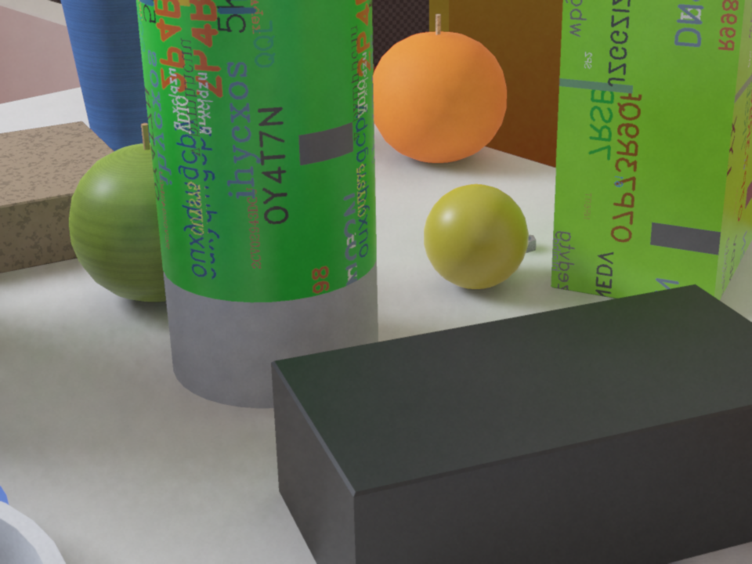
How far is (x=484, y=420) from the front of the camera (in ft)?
1.045

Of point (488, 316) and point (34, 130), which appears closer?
point (488, 316)

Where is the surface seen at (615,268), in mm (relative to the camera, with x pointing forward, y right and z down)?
(486, 95, -5)

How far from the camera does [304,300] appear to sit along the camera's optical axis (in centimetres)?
40.3

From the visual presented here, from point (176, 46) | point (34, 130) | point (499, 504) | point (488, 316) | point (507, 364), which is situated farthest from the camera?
point (34, 130)

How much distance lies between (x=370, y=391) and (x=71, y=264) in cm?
24.4

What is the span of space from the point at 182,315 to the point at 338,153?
0.262 feet

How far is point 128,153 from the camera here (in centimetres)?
47.8

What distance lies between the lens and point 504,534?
1.017ft

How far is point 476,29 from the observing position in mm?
2060

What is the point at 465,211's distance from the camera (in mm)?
480

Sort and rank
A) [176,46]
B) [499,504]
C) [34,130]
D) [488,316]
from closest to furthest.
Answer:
[499,504] < [176,46] < [488,316] < [34,130]

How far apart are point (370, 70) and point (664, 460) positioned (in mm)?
161

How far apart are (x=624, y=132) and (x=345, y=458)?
0.215 m

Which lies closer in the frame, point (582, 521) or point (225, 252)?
point (582, 521)

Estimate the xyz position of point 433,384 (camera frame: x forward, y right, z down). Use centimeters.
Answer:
(33.7, 1.6, 2.8)

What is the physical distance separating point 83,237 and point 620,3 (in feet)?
0.722

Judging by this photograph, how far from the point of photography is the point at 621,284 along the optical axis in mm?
488

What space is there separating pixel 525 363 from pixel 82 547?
136 millimetres

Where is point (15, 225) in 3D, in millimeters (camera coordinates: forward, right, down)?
(522, -154, -24)

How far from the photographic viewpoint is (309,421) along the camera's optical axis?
0.321 meters

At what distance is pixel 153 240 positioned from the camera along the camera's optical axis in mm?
462

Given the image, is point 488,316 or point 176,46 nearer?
point 176,46
